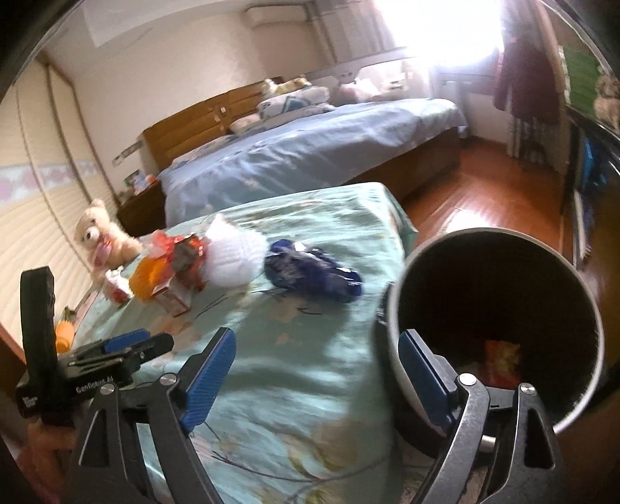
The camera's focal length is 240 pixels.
- what depth is pixel (377, 358) at
Answer in cm. No need to be exact. Write numbers in words.
- Seventeen centimetres
- How far is pixel (471, 204) from where the picture was taken? Answer in cm. No need to be exact. Write numbers in words.
- One hundred ten centimetres
- I need to know: is pixel (141, 188) nearer the camera than the bin at (500, 321) is? Answer yes or no.
- No
